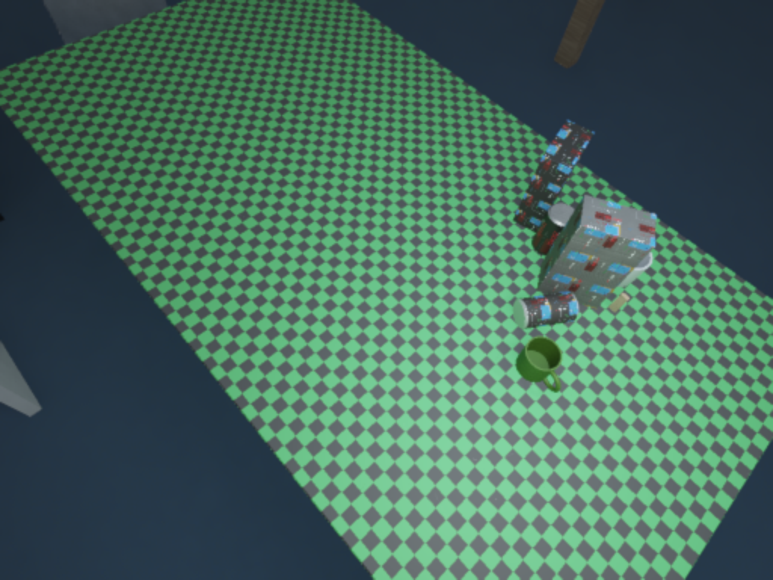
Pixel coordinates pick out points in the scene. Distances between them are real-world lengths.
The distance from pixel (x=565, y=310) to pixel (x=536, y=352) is 11 cm.
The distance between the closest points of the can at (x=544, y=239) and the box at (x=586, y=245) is 2 cm.
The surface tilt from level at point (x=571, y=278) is 90 deg.
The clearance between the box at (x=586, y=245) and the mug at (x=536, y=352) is 15 cm.
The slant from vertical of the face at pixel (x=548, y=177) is 0 deg.
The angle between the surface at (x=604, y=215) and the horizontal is 0 deg.
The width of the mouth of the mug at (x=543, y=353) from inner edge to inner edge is 7 cm.
